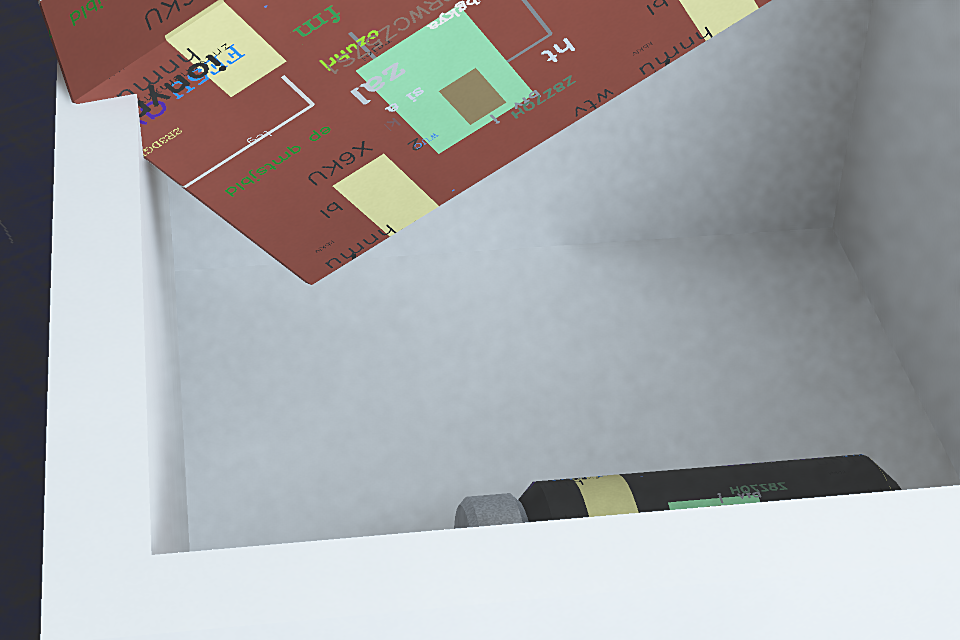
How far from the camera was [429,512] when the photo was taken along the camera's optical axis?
0.571m

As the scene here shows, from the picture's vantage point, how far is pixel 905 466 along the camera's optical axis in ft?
1.948

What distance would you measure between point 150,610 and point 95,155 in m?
0.105

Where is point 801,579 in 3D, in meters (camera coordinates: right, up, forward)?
(0.042, -0.034, 0.255)

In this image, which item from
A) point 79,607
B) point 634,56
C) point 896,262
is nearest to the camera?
point 79,607

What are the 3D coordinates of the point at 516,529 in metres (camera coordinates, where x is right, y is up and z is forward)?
(0.005, -0.028, 0.259)

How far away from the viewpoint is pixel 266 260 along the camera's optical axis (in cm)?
66.3

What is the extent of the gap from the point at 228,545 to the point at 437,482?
6.6cm

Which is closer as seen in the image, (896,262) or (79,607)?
(79,607)

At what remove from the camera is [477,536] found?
10.14 inches

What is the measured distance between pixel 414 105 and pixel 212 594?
14.7 cm

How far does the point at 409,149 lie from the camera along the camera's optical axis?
382 millimetres

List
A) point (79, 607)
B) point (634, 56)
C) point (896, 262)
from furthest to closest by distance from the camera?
1. point (896, 262)
2. point (634, 56)
3. point (79, 607)

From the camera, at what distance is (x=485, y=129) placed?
0.386 metres

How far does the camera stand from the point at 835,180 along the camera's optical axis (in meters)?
0.679

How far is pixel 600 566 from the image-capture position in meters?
0.254

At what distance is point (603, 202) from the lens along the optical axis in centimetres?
66.9

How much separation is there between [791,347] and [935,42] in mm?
112

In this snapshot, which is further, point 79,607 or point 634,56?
point 634,56

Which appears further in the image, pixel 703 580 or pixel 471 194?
pixel 471 194

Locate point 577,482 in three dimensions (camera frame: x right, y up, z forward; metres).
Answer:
(0.025, -0.042, 0.498)

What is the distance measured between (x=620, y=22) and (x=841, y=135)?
309mm

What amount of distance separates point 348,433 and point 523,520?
0.406 feet
